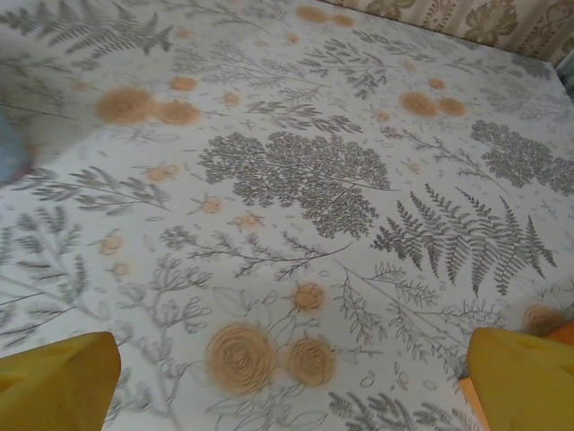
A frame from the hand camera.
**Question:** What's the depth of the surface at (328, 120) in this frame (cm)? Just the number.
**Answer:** 32.5

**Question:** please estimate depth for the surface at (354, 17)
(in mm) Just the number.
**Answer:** 448

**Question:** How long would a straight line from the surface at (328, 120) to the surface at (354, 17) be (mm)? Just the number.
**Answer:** 212

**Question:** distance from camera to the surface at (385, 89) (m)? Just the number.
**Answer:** 0.371

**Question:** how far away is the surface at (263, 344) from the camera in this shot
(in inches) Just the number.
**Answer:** 8.0

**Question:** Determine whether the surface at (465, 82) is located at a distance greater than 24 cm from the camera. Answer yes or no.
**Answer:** Yes.

